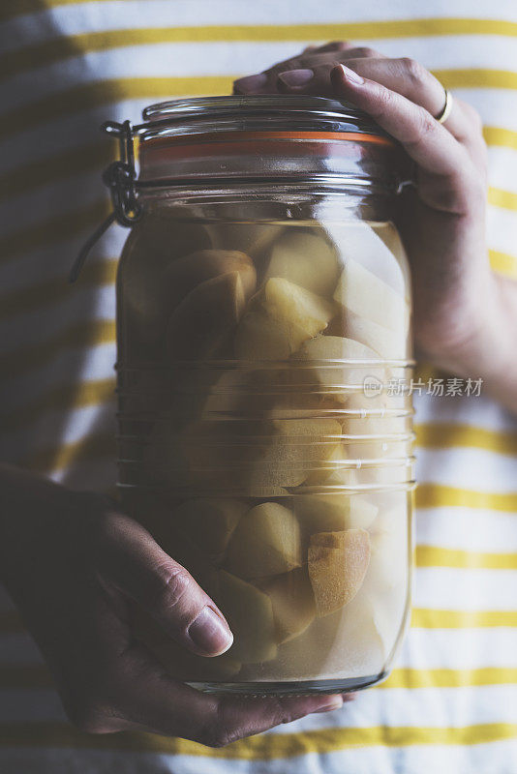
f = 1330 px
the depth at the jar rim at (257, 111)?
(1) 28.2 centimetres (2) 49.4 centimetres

2

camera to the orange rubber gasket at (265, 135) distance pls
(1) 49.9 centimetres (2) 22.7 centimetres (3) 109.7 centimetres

1

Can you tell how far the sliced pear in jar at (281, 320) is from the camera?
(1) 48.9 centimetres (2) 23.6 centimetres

1

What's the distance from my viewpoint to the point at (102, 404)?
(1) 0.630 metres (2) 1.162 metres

1

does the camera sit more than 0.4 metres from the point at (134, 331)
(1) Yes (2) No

1

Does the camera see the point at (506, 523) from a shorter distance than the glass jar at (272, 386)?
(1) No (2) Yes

1

